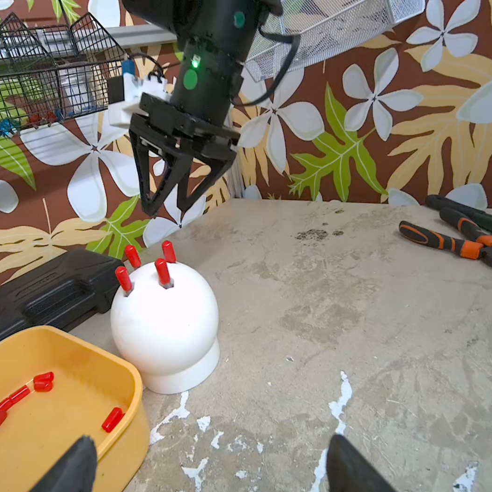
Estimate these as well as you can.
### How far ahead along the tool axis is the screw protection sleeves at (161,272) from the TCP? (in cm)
20.8

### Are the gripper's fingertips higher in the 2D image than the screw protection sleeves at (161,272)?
no

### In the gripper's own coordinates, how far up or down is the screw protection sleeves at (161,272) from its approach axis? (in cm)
down by 4.5

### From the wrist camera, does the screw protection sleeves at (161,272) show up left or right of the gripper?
left

